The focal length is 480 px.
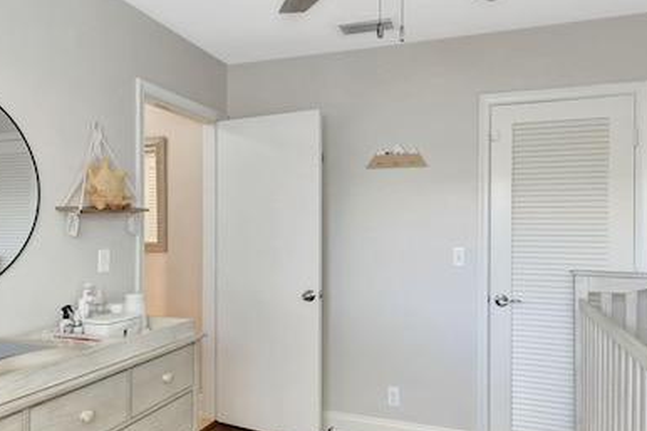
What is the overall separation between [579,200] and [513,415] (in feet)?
4.15

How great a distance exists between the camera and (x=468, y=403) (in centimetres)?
282

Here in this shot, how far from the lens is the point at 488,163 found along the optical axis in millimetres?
2789

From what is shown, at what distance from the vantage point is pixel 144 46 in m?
2.53

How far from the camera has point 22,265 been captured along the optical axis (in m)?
1.86

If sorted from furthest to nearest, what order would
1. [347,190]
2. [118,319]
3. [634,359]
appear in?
[347,190], [118,319], [634,359]

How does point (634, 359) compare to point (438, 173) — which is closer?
point (634, 359)

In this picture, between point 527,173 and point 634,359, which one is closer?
point 634,359

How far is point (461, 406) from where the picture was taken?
9.28 ft

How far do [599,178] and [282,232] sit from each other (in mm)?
1812

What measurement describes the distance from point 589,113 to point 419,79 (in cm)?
95

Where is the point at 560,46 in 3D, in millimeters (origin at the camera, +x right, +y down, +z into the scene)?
(1312, -936, 2674)

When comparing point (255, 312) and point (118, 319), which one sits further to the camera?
point (255, 312)

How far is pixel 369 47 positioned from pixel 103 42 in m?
1.56

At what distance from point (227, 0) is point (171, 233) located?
6.00 feet

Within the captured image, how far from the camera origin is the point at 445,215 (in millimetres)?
2873

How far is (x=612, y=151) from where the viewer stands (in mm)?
2581

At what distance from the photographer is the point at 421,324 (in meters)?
2.92

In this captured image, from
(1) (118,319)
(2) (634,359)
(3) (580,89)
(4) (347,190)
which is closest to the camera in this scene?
(2) (634,359)

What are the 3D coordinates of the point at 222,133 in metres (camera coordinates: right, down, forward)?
(-0.67, -0.54, 3.19)

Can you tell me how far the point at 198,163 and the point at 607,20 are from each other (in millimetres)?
2643

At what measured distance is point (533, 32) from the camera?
8.93 feet

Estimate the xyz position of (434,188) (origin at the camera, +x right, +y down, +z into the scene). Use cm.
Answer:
(67, -16, 290)
